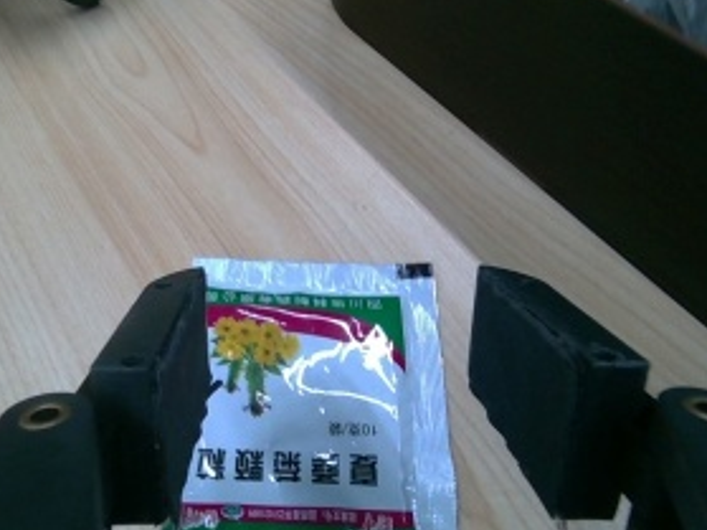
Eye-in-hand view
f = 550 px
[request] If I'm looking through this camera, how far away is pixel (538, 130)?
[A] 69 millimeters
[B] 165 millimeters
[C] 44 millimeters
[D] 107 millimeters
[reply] [B]
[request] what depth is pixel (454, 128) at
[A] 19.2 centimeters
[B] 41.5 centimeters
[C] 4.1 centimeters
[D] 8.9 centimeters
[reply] [A]
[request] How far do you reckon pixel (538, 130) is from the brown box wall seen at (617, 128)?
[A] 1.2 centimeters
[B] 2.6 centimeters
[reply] [B]
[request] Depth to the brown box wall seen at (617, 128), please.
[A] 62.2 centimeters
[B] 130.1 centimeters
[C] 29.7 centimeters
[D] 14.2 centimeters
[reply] [D]
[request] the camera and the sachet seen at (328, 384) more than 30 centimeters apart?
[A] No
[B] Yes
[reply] [A]
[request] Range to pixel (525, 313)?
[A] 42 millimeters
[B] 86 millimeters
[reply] [B]
